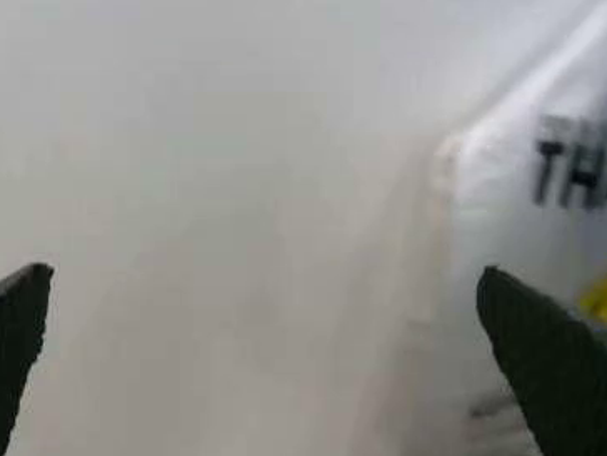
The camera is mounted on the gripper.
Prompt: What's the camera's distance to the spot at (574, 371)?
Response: Roughly 10.0 cm.

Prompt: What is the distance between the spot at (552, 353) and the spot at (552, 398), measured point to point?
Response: Roughly 0.6 cm.

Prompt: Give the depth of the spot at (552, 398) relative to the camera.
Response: Roughly 10.5 cm.

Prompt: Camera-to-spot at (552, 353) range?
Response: Roughly 10.5 cm.

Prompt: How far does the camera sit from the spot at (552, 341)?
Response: Roughly 10.5 cm.

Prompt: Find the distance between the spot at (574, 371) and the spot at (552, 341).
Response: Roughly 0.6 cm.

